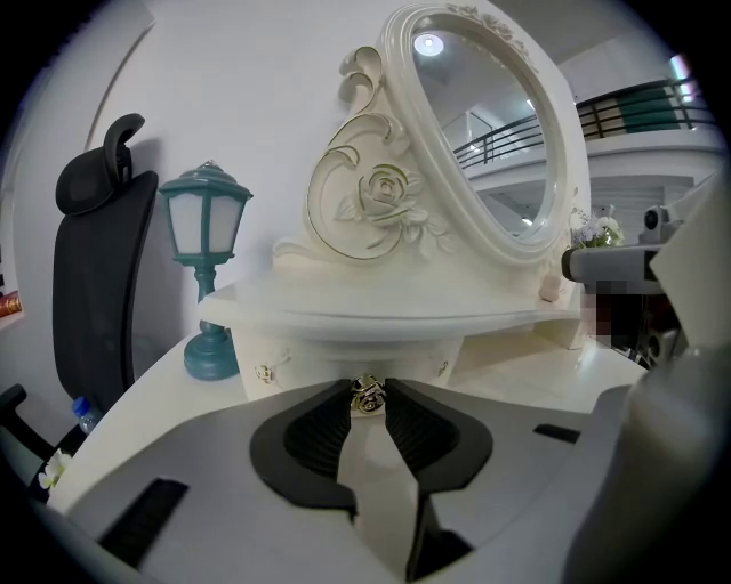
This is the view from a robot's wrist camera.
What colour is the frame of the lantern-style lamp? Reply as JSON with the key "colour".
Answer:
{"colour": "teal"}
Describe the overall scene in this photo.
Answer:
A gripper with black fingers is reaching toward an ornate cream dressing table with carved floral decoration. A lantern-style lamp stands on the left side of the table, with an office chair behind it. The background has pale walls, and an upper level with railings can be seen on the right.
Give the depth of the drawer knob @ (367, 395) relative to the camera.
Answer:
About 0.098 m from the camera.
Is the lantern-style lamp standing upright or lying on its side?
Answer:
The lamp is standing upright.
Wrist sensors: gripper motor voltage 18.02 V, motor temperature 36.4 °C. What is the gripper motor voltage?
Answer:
The gripper motor voltage is 18.02 V.
